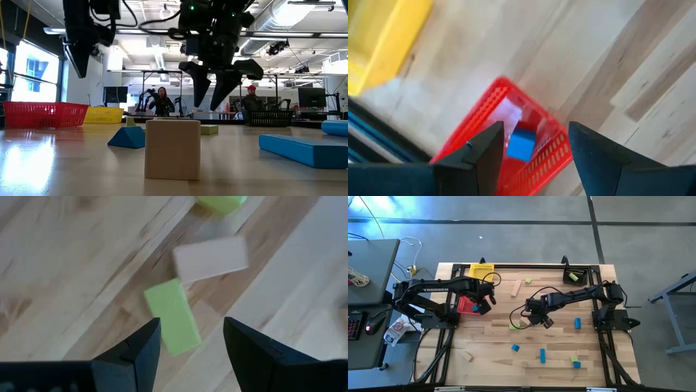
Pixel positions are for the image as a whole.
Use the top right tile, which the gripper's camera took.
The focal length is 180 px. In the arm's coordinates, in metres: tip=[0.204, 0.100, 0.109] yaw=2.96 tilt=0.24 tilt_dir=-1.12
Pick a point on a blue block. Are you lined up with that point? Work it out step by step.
Blue block: at (522, 144)
Spot straight below the gripper: (545, 98)
Offset right in the picture: about -0.026 m
Offset up in the picture: about -0.052 m
Picture right, in the arm's axes = (cos(yaw), sin(yaw)) = (cos(2.96), sin(2.96)) = (-0.984, 0.181)
Picture up, in the arm's axes = (-sin(yaw), cos(yaw)) = (-0.181, -0.984)
Move = offset right * picture right + offset up * picture up = -0.026 * (-0.984, 0.181) + (-0.052) * (-0.181, -0.984) = (0.035, 0.046) m
Target = tip + move = (0.204, 0.100) + (0.035, 0.046) = (0.239, 0.146) m
Length of the move = sqrt(0.035^2 + 0.046^2) = 0.058 m
Lined up (within 0.02 m)? 0.058 >= 0.02, so no
